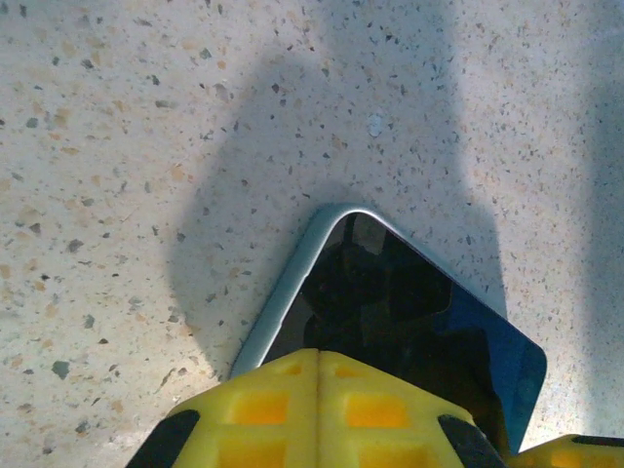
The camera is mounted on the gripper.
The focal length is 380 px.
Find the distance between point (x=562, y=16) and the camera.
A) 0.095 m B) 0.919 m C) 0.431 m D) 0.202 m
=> D
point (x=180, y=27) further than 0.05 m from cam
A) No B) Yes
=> B
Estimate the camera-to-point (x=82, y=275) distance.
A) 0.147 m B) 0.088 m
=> B
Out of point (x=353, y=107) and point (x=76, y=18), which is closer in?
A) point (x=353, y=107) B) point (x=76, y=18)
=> B
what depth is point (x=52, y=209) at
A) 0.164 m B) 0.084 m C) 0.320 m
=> B
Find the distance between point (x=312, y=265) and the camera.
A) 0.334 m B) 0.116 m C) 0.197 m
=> B
